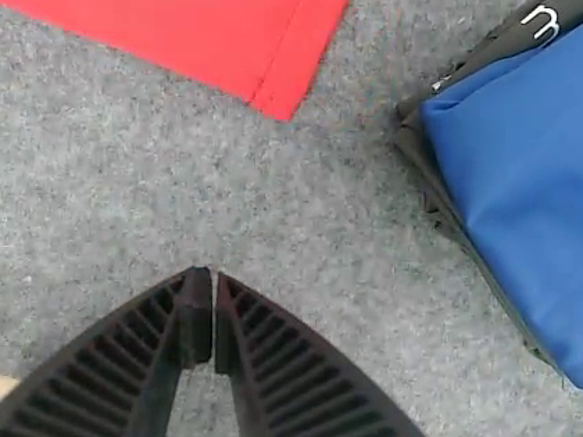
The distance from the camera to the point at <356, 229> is 10.9 inches.
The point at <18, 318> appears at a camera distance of 9.6 inches.
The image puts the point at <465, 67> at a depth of 10.3 inches.
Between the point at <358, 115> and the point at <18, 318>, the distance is 6.4 inches.
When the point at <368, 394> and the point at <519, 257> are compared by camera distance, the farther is the point at <519, 257>.
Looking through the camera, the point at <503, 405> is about 12.3 inches away.
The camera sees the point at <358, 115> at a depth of 10.6 inches.
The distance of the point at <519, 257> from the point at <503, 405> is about 3.6 inches.
